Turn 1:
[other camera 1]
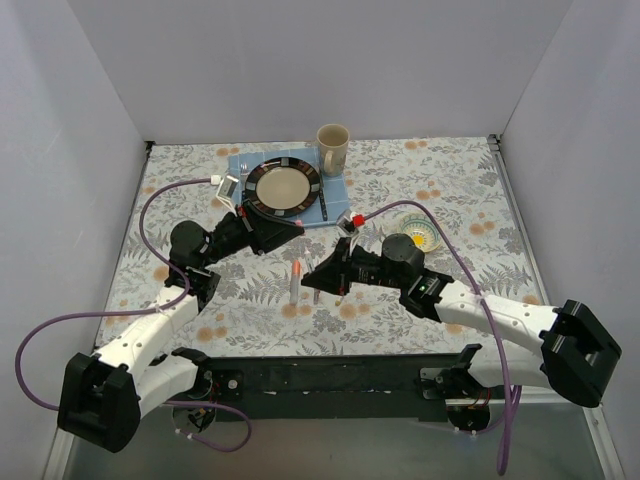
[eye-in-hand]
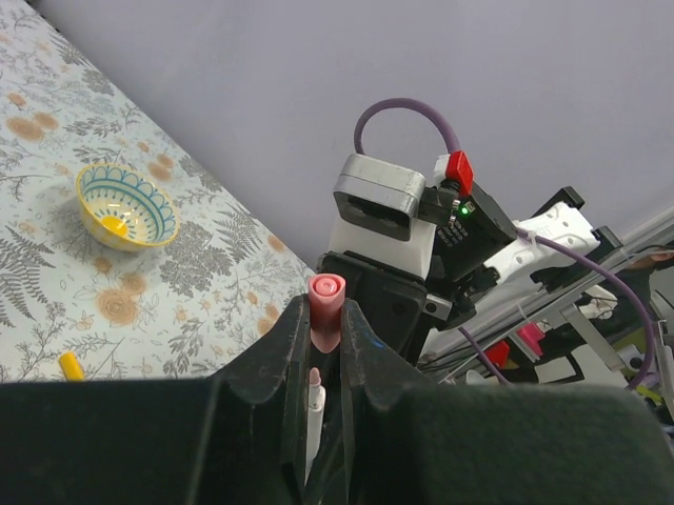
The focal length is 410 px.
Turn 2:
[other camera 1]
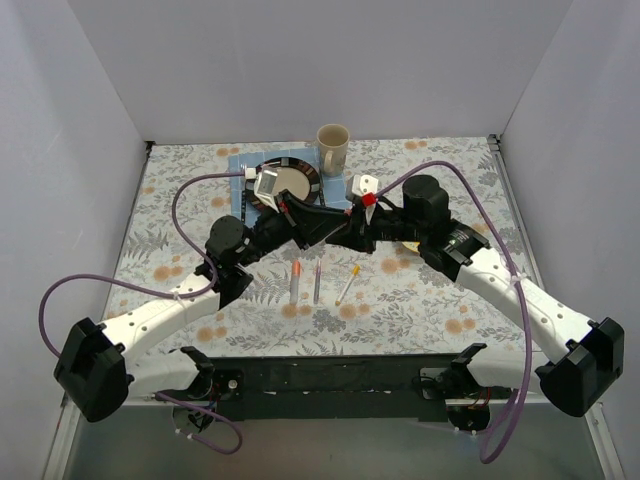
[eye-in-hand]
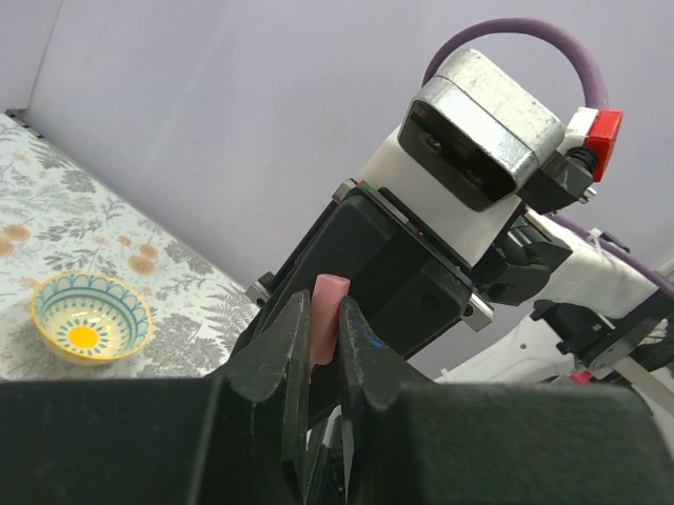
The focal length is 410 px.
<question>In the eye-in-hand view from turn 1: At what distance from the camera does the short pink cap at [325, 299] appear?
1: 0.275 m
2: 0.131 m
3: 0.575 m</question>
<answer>2: 0.131 m</answer>
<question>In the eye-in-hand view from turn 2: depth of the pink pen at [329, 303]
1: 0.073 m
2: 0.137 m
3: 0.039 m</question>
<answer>2: 0.137 m</answer>
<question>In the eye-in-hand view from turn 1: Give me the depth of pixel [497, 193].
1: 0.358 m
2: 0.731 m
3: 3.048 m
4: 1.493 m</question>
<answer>2: 0.731 m</answer>
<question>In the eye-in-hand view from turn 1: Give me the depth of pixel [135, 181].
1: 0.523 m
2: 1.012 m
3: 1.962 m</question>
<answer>1: 0.523 m</answer>
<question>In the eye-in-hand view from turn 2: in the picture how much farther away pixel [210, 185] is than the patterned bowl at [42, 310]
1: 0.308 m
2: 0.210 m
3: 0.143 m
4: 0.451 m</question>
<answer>1: 0.308 m</answer>
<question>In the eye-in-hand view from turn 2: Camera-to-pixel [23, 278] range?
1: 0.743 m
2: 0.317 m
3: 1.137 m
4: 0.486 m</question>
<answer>4: 0.486 m</answer>
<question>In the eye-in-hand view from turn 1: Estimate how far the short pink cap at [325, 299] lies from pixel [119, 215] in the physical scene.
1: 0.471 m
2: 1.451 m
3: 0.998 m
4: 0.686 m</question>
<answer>1: 0.471 m</answer>
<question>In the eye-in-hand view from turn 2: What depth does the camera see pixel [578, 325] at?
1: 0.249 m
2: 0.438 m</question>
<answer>2: 0.438 m</answer>
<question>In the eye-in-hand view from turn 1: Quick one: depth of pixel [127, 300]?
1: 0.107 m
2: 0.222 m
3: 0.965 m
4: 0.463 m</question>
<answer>4: 0.463 m</answer>
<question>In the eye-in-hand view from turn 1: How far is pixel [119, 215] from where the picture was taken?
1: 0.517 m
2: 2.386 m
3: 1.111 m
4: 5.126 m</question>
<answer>1: 0.517 m</answer>
